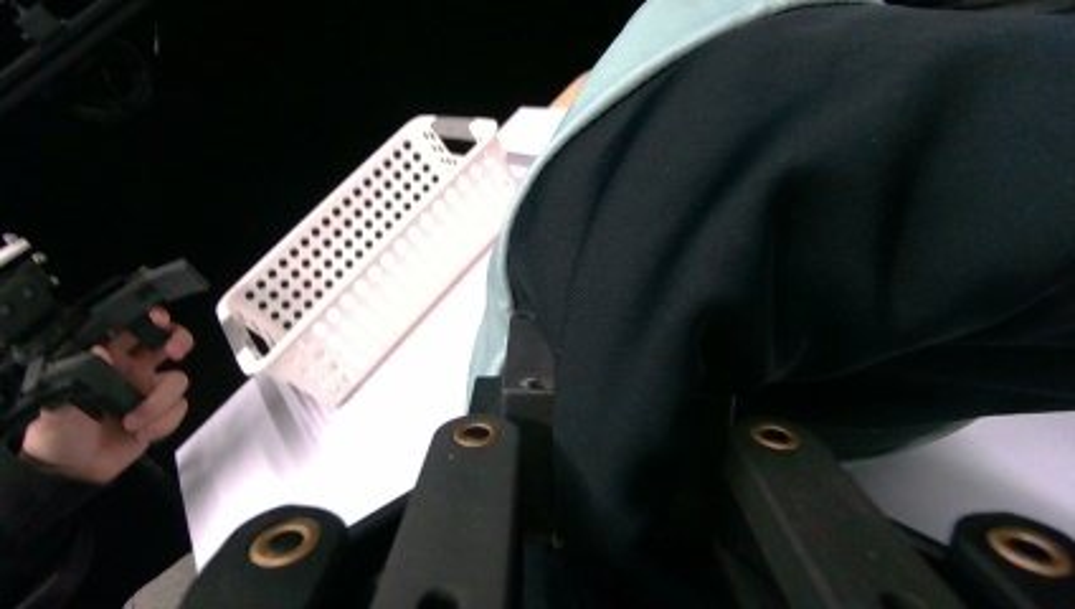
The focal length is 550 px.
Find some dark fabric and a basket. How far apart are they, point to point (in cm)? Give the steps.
Dark fabric: at (792, 242), depth: about 6.8 cm
Basket: at (318, 310), depth: about 39.0 cm
Gap across the image: about 18.6 cm
Depth gap = 39.0 - 6.8 = 32.2 cm
Distance = sqrt(gap across the image^2 + depth gap^2) = sqrt(18.6^2 + 32.2^2) = 37.2 cm
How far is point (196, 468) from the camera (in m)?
0.489
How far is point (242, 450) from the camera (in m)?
0.469
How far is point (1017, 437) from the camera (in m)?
0.197
